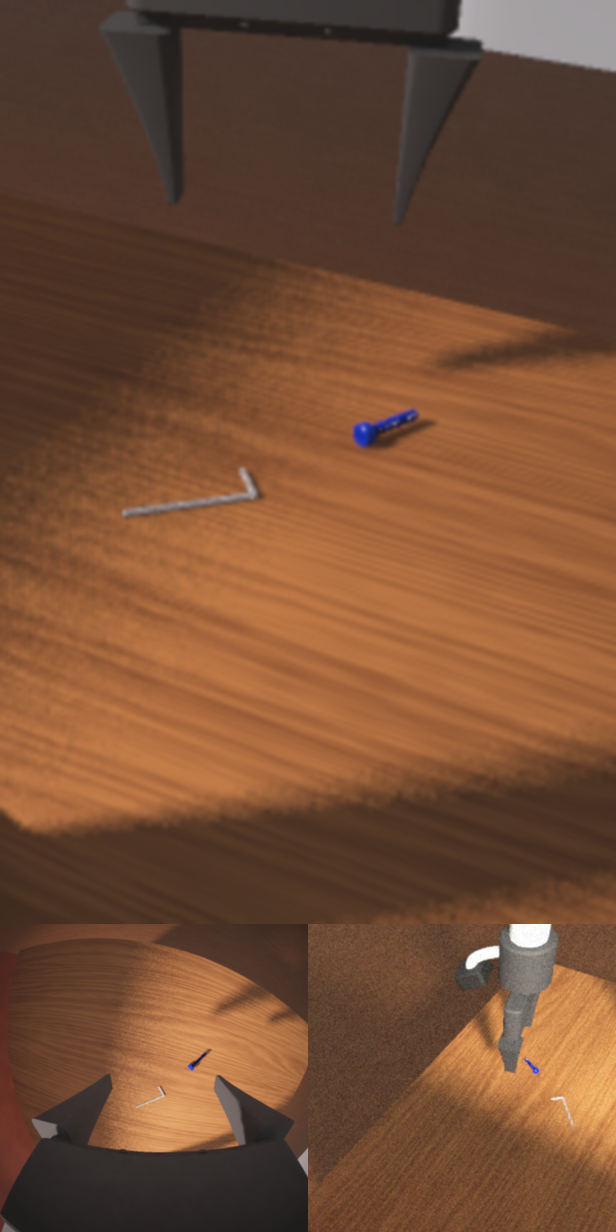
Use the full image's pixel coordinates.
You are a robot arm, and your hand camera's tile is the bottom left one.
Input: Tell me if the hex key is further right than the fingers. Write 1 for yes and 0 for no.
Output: 0
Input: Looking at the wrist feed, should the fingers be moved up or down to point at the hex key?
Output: Down
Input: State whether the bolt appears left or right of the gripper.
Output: Right
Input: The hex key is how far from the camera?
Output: 261 mm
